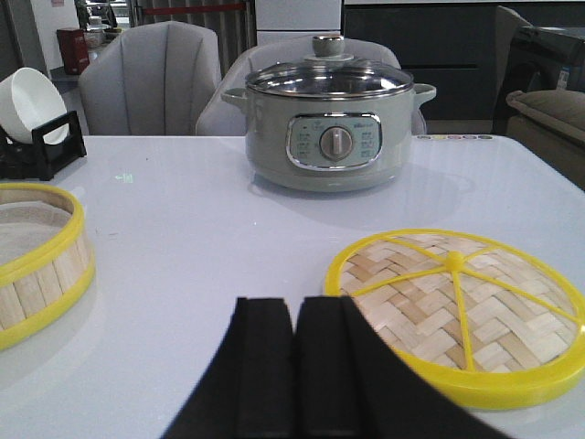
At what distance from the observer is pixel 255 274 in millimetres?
453

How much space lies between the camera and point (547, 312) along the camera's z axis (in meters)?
0.35

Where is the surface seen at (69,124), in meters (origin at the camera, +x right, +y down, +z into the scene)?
(-0.359, -0.137, 0.741)

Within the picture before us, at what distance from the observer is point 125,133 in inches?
60.43

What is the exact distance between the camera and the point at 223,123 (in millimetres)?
947

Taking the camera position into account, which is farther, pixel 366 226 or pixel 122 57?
pixel 122 57

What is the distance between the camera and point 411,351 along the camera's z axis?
32.5 centimetres

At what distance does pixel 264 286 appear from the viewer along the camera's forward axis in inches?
17.13

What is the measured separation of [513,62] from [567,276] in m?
1.94

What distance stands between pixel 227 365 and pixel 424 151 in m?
0.75

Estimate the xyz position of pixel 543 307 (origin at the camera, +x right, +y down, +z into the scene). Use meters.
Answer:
(0.200, 0.078, 0.358)

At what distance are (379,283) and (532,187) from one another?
381 mm

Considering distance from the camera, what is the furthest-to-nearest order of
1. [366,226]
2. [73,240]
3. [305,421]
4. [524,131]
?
[524,131] → [366,226] → [73,240] → [305,421]

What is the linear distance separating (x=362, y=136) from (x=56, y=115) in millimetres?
505

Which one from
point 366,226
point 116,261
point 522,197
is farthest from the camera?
point 522,197

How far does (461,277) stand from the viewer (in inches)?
14.82

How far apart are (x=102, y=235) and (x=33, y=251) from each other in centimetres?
16.2

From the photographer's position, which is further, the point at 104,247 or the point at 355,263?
the point at 104,247

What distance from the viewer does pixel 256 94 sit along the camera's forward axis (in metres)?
0.59

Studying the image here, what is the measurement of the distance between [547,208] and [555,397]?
335mm

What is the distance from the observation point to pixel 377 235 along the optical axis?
1.576 ft

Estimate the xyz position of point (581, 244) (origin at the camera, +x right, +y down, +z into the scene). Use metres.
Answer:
(0.323, 0.039, 0.502)

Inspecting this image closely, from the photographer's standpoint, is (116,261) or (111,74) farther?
(111,74)
